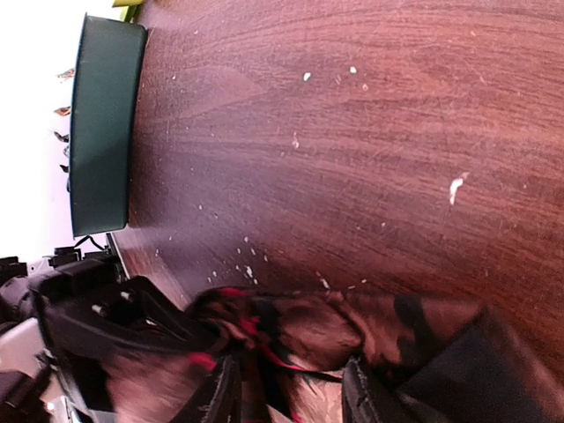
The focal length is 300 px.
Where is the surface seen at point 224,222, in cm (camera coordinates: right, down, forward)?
(-3.3, 0.7, 15.8)

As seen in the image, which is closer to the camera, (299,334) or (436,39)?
(436,39)

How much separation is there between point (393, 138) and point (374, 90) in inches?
0.65

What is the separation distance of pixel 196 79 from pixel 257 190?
0.104m

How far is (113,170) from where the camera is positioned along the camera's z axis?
0.344 metres

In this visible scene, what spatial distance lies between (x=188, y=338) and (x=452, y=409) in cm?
11.2

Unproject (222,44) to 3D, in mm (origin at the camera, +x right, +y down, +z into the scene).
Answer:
(-37, -95, 152)

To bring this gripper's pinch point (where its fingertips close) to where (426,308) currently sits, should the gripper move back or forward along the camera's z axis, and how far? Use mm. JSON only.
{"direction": "back", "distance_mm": 22}

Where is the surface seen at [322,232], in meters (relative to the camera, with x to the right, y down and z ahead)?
(0.012, 0.008, 0.103)

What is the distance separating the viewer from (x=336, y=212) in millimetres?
98

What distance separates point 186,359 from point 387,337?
0.070 meters

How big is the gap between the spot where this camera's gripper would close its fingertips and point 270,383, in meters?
0.030

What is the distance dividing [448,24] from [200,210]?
162 millimetres

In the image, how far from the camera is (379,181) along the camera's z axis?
84 millimetres

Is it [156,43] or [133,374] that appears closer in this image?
[133,374]

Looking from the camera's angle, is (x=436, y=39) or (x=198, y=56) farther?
(x=198, y=56)

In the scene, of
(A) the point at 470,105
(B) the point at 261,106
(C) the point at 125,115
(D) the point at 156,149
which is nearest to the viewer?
(A) the point at 470,105

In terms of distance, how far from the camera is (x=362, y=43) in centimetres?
8.3

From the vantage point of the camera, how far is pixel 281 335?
0.103 metres

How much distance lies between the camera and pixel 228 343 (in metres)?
0.116

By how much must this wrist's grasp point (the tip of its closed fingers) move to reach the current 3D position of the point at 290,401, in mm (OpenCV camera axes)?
(0, 25, 14)

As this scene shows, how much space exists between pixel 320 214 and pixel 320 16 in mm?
74

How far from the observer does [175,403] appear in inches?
3.56

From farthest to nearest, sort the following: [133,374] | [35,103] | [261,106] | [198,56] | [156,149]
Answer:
1. [35,103]
2. [156,149]
3. [198,56]
4. [261,106]
5. [133,374]

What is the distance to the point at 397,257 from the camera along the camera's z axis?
81 mm

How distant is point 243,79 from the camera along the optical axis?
0.447 feet

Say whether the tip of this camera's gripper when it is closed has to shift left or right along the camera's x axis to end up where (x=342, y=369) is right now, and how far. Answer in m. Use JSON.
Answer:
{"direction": "right", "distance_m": 0.017}
